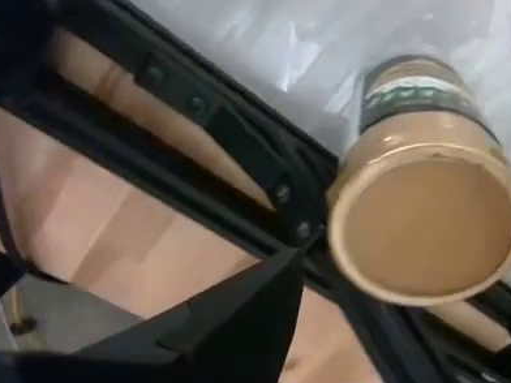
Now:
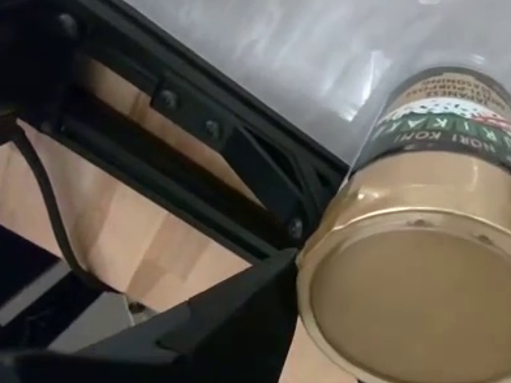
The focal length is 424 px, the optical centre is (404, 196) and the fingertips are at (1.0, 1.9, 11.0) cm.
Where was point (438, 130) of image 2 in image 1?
[428, 98]
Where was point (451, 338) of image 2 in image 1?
[445, 249]
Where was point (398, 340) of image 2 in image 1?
[407, 256]
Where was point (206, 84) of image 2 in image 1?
[192, 65]
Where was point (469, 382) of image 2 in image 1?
[454, 288]
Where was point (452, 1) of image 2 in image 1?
[420, 2]
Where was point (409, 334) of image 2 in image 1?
[416, 249]
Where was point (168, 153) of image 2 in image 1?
[136, 130]
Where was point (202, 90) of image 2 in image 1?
[190, 70]
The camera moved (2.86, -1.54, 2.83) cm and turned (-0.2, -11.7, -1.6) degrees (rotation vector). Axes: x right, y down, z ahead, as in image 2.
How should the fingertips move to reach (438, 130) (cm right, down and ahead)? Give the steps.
Match in image 1: (428, 98)
Lens distortion: small
Corrected for the turn = (428, 98) rotated by (0.2, 11.7, 1.6) degrees = (520, 95)
Disparity in x = 520 − 438 = 82 px
Pixels from centre = 520 − 404 = 116 px
Depth = (focal length × move right − pixels from centre × move ahead) ÷ disparity = (424 × 2.86 − 116 × 2.83) ÷ 82 = (1212.64 − 328.28) ÷ 82 = 884.36 ÷ 82 = 10.8 cm
Right of the camera = (x − centre x) × depth ÷ focal length = (438 − 404) × 10.8 ÷ 424 = 0.9 cm
Down from the camera = (y − centre y) × depth ÷ focal length = (130 − 196) × 10.8 ÷ 424 = -1.7 cm
Offset = (right, down, depth) − fingertips = (0.9, -1.7, 10.8) − (1.0, 1.9, 11.0) = (-0.1, -3.6, -0.2) cm
Would closing now pinch that exact spot? no
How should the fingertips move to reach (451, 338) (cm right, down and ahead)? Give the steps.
Match in image 1: (445, 249)
Lens distortion: small
Corrected for the turn = (445, 249) rotated by (0.2, 11.7, 1.6) degrees = (534, 252)
Disparity in y = 252 − 338 = -86 px
Pixels from centre = 252 − 196 = 56 px
Depth = (focal length × move down − pixels from centre × move ahead) ÷ disparity = (424 × (-1.54) − 56 × 2.83) ÷ (-86) = (-652.96 − 158.48) ÷ (-86) = -811.44 ÷ (-86) = 9.4 cm
Right of the camera = (x − centre x) × depth ÷ focal length = (451 − 404) × 9.4 ÷ 424 = 1.0 cm
Down from the camera = (y − centre y) × depth ÷ focal length = (338 − 196) × 9.4 ÷ 424 = 3.1 cm
Offset = (right, down, depth) − fingertips = (1.0, 3.1, 9.4) − (1.0, 1.9, 11.0) = (0.0, 1.2, -1.6) cm
Would closing now pinch that exact spot? yes
